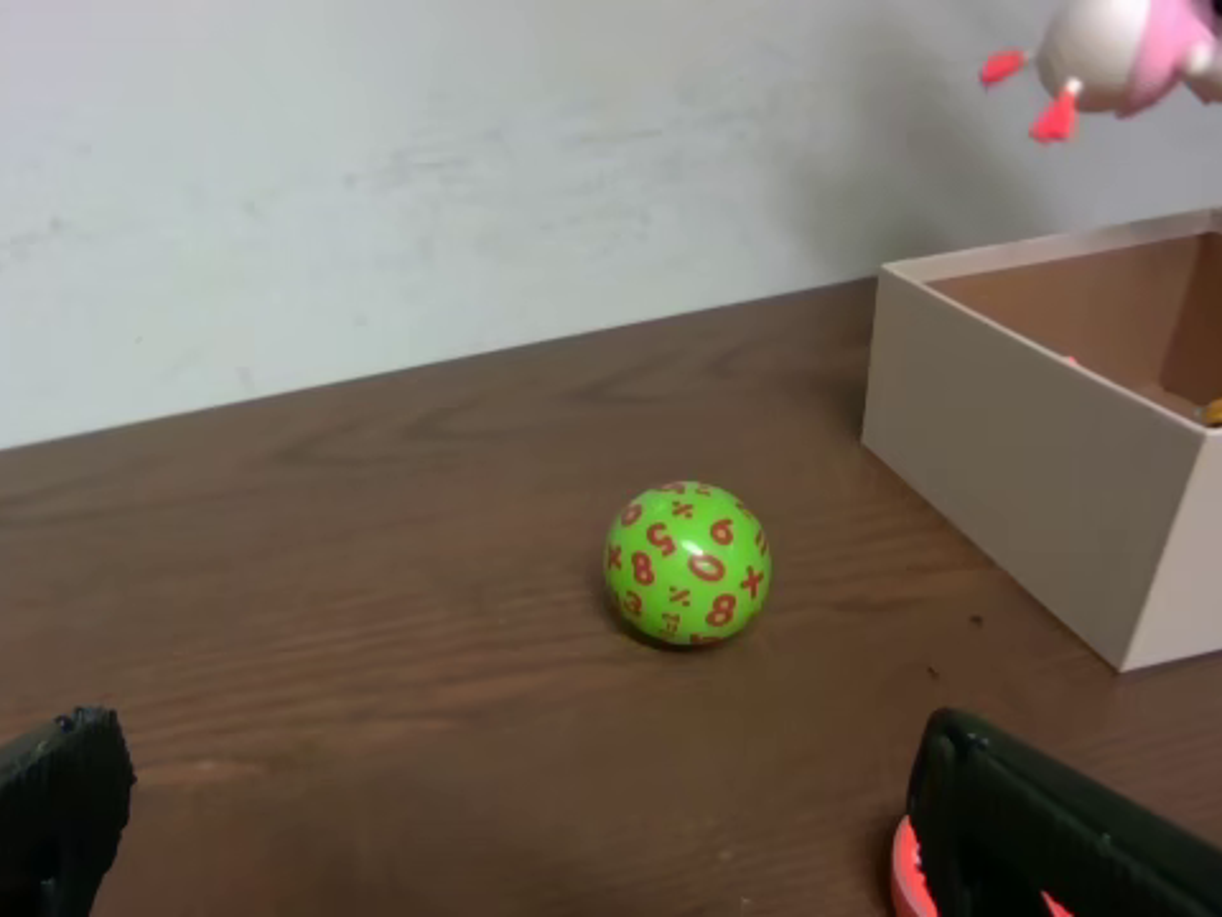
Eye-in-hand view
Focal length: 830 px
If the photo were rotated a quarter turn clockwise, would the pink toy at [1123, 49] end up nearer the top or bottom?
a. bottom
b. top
a.

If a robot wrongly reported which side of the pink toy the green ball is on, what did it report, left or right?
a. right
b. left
a.

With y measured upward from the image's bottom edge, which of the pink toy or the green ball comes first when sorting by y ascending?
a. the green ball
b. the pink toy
a.

